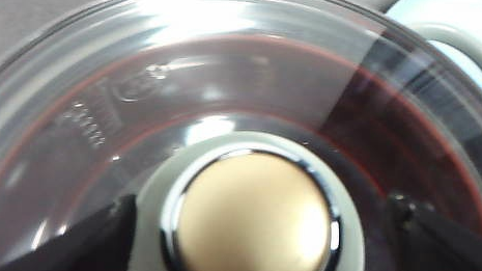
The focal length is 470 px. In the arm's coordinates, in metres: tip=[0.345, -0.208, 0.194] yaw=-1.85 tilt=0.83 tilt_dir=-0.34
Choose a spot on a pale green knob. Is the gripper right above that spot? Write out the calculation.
Pale green knob: at (252, 238)
Where the gripper would land: (261, 208)
Gap right in the picture ≈ -0.003 m
Gap up in the picture ≈ -0.011 m
Picture right, in the arm's axes = (cos(yaw), sin(yaw)) = (cos(-1.85), sin(-1.85)) = (-0.276, -0.961)
Picture up, in the arm's axes = (-sin(yaw), cos(yaw)) = (0.961, -0.276)
Move = gap right × picture right + gap up × picture up = -0.003 × (-0.276, -0.961) + (-0.011) × (0.961, -0.276) = (-0.010, 0.006) m
Target = tip + move = (0.345, -0.208) + (-0.010, 0.006) = (0.335, -0.202) m
Distance to move = √((-0.010)² + 0.006²) = 0.012 m
Lined up (within 0.02 m)? 0.012 < 0.02, so yes
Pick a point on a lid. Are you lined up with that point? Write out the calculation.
Lid: at (233, 61)
Where the gripper would land: (261, 208)
Gap right in the picture ≈ -0.009 m
Gap up in the picture ≈ 0.086 m
Picture right, in the arm's axes = (cos(yaw), sin(yaw)) = (cos(-1.85), sin(-1.85)) = (-0.276, -0.961)
Picture up, in the arm's axes = (-sin(yaw), cos(yaw)) = (0.961, -0.276)
Move = gap right × picture right + gap up × picture up = -0.009 × (-0.276, -0.961) + 0.086 × (0.961, -0.276) = (0.085, -0.015) m
Target = tip + move = (0.345, -0.208) + (0.085, -0.015) = (0.430, -0.223) m
Distance to move = √(0.085² + (-0.015)²) = 0.086 m
Lined up (within 0.02 m)? 0.086 ≥ 0.02, so no
